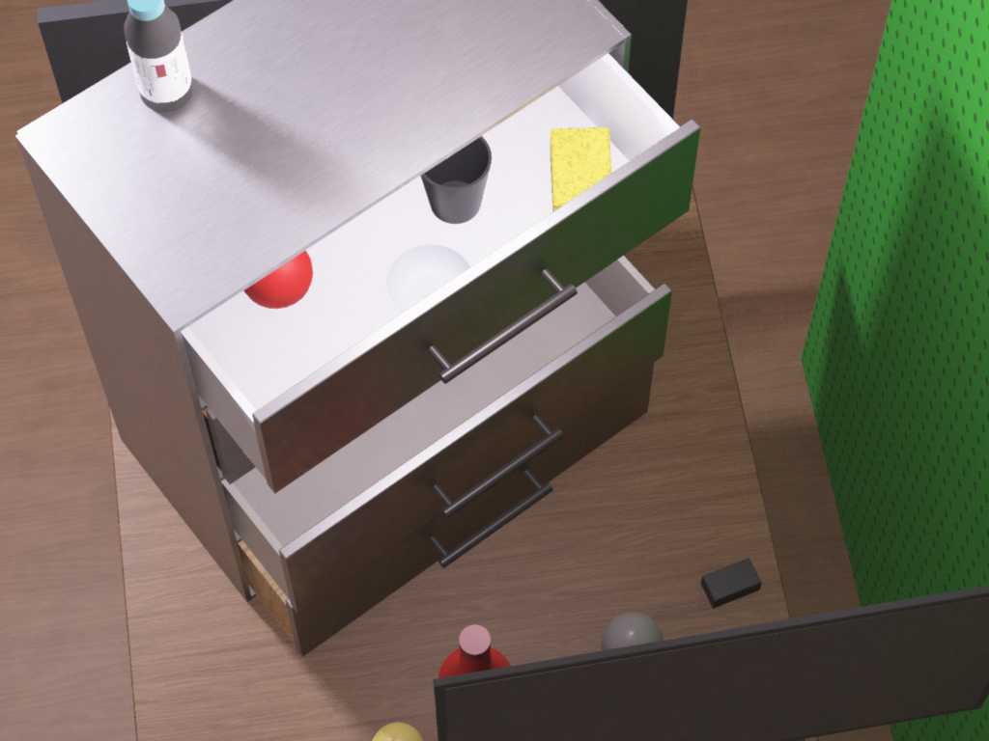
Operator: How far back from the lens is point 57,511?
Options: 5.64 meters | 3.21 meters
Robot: 3.21 meters
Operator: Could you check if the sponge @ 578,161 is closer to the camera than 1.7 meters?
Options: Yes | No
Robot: No
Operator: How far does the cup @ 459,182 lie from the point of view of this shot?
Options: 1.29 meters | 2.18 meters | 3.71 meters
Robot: 2.18 meters
